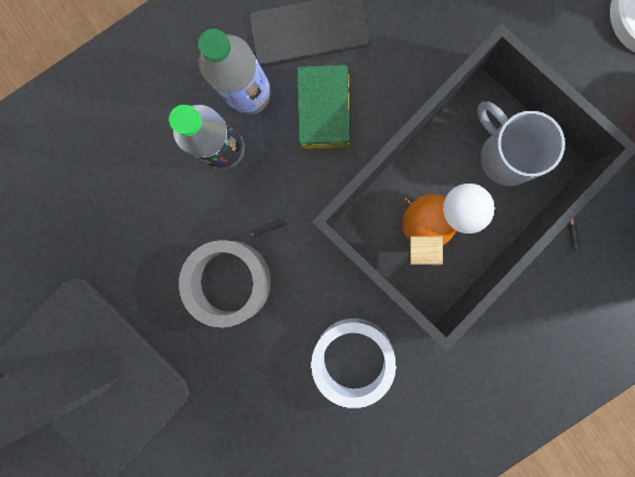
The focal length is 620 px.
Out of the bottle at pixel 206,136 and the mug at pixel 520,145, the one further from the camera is the mug.
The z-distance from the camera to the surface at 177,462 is 801 millimetres.
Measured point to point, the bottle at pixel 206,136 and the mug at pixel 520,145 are 390 millimetres apart.
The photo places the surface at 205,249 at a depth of 756 millimetres.
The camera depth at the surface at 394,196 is 784 millimetres.
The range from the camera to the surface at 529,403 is 770 millimetres.
